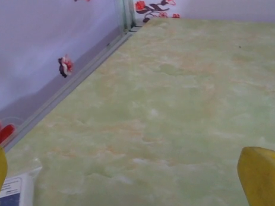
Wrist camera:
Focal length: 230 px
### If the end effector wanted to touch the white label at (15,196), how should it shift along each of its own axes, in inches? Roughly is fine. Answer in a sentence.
Measured from the fingertips in the gripper frame, the white label at (15,196) lies 4 in to the left, 5 in down and 2 in forward.

